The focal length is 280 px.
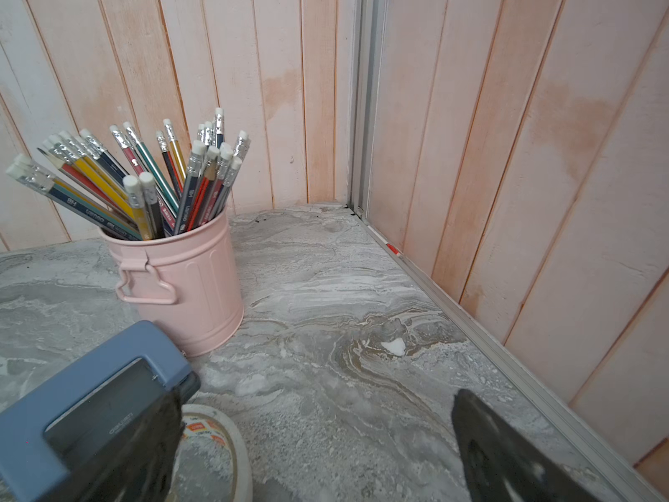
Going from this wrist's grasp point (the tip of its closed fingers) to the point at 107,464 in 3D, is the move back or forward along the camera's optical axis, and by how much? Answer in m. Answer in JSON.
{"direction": "back", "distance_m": 0.032}

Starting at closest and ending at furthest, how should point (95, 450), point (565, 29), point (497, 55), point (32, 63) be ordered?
point (95, 450) → point (565, 29) → point (497, 55) → point (32, 63)

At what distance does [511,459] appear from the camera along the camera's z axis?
72mm

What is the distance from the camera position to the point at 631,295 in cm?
20.6

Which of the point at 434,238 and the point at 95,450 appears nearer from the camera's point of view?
the point at 95,450

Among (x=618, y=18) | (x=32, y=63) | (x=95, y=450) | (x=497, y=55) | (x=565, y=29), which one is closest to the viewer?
(x=95, y=450)

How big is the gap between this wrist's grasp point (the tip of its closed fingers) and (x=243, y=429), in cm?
14.1

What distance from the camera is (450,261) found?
0.352 meters

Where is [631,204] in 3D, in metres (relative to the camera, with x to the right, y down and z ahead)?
(0.198, -0.029, 0.200)

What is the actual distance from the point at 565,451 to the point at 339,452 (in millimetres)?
161

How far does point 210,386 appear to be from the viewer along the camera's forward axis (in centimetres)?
22.5

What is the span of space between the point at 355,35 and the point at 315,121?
0.124 metres

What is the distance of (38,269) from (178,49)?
12.97 inches

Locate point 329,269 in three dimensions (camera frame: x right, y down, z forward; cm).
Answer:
(-0.9, 2.2, 36.4)

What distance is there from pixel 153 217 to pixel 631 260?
1.084 feet

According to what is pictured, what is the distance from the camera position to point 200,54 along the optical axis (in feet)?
1.188

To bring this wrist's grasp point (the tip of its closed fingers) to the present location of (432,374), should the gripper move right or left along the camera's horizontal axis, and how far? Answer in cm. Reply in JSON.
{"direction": "right", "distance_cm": 9.0}

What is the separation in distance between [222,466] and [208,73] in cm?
41.8

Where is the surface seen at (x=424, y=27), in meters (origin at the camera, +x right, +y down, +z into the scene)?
(0.105, -0.246, 0.335)

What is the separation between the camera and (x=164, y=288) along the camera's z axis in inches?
7.63

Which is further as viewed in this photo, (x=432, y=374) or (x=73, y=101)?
(x=73, y=101)

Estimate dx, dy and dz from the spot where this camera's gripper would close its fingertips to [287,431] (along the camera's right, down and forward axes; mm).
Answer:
(-29, 72, 107)

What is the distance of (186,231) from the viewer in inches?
7.98

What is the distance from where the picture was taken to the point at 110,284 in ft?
1.081

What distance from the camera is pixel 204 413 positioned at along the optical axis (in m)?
0.194

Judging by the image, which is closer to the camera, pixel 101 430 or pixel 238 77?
pixel 101 430

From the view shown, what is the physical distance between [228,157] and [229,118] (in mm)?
270
